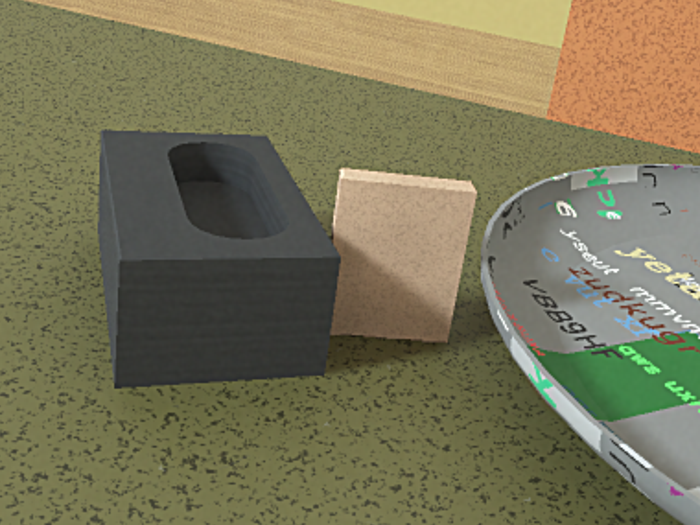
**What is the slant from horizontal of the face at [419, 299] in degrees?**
90

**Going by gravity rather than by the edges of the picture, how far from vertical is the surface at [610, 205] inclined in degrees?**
59

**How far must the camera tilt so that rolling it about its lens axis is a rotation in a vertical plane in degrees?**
26

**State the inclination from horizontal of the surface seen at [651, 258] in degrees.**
0

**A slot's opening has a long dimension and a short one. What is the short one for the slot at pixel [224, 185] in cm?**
3

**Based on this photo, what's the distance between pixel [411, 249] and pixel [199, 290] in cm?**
6

